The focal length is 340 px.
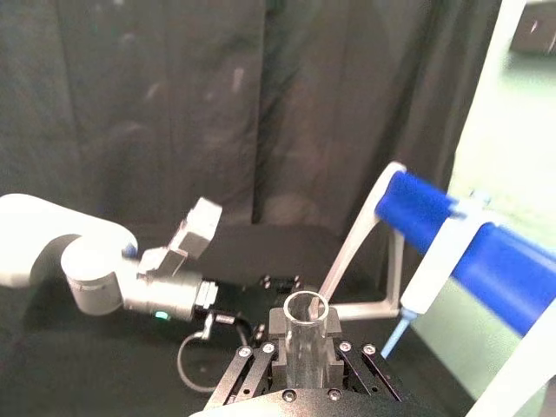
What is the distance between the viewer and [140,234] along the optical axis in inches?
30.05

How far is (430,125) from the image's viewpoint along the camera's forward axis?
79.4 centimetres

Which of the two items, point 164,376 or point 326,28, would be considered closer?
point 164,376

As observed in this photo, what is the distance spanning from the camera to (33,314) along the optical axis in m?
0.49

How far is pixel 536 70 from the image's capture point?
66.4 centimetres

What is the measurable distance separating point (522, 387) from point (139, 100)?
2.388ft

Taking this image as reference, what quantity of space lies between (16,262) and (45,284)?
226mm

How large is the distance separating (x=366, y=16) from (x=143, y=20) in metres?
0.44

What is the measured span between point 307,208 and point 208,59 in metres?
0.43

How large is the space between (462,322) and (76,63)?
1030 mm

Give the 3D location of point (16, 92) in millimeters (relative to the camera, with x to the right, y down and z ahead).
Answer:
(-498, -224, 649)

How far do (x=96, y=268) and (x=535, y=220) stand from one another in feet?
2.51

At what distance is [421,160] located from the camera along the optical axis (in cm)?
82.5

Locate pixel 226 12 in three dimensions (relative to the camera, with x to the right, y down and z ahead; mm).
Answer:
(-97, -376, 648)

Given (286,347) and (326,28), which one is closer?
(286,347)

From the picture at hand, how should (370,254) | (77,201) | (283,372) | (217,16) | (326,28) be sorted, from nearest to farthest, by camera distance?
(283,372) < (217,16) < (326,28) < (77,201) < (370,254)

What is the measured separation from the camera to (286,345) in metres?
0.16

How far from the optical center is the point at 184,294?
0.39m

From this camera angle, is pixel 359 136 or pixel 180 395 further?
pixel 359 136

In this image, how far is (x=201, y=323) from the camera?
526mm

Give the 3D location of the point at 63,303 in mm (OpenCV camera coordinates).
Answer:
(-330, 146, 524)

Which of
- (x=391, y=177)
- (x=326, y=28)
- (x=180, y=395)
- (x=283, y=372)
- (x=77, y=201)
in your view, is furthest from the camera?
(x=77, y=201)

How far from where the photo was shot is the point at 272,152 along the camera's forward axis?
0.80 meters
